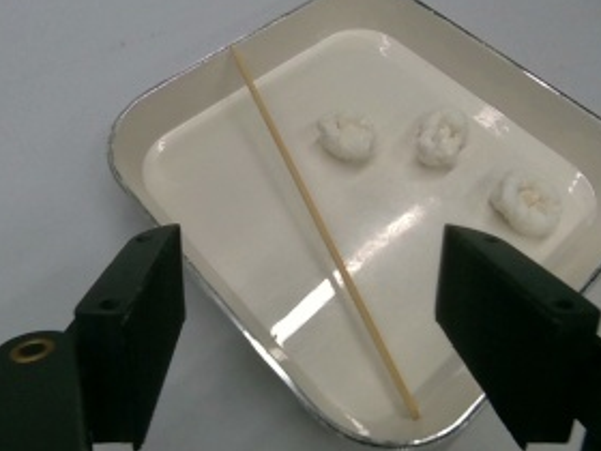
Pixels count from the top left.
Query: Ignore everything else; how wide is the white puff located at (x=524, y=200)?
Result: About 2.3 cm.
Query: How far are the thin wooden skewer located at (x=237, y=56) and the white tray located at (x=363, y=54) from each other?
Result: About 6.0 cm.
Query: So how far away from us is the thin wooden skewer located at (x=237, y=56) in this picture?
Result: About 18.8 cm.
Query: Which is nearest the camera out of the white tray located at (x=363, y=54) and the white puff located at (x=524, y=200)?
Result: The white puff.
